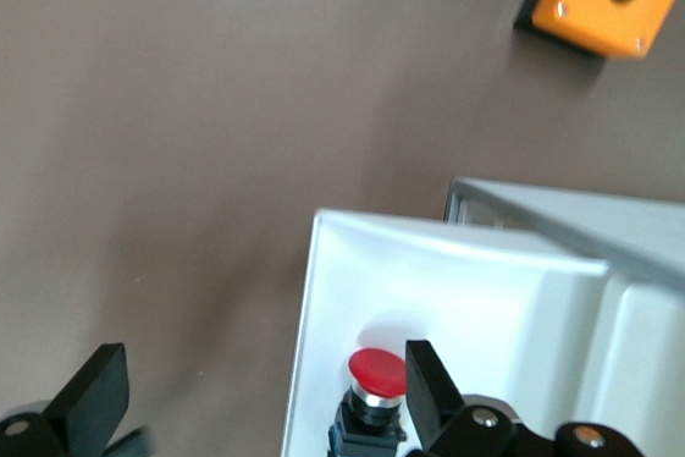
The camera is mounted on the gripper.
Lining up the fingers on the red-capped button @ x=376, y=370 means moving them 57 millimeters to the right and 61 millimeters down.
Projected onto the approach axis, the distance from the fingertips to the red-capped button @ x=376, y=370 comes to 95 millimeters.
